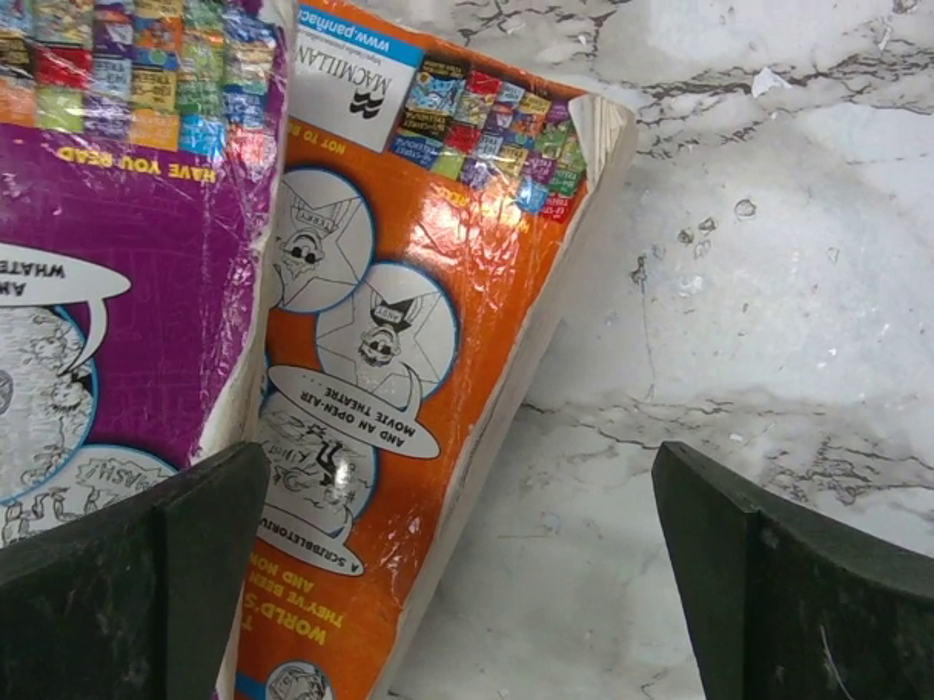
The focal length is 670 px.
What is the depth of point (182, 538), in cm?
10.7
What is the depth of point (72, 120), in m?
0.14
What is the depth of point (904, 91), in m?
0.19
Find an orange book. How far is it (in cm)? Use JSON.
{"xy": [458, 157], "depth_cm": 16.7}
